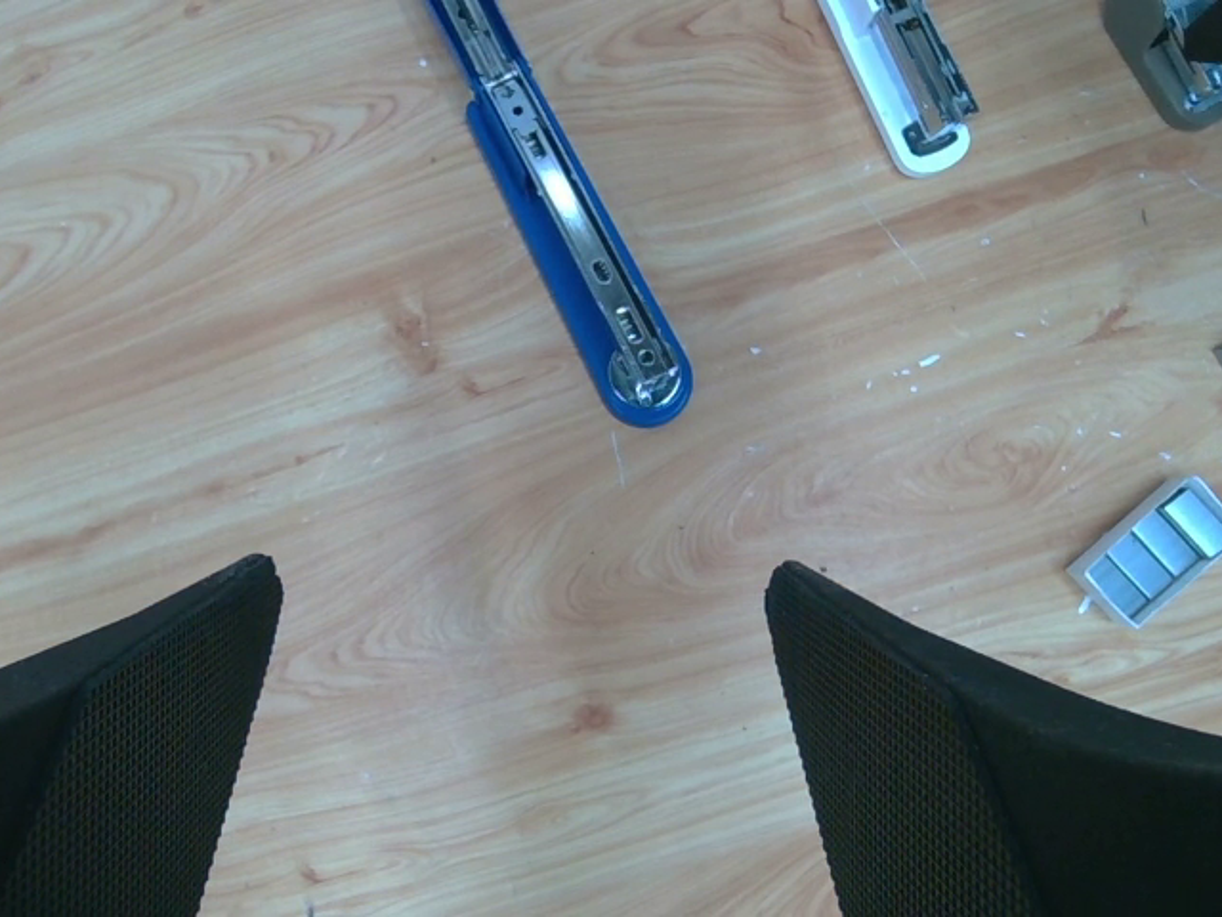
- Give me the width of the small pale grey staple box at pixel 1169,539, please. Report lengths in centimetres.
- 3.3cm.
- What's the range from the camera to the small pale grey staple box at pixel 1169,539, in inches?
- 12.5in.
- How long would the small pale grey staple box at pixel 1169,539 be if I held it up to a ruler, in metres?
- 0.059m.
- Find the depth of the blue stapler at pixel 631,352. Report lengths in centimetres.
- 31.1cm.
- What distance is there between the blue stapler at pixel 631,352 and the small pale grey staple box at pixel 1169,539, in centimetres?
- 22.3cm.
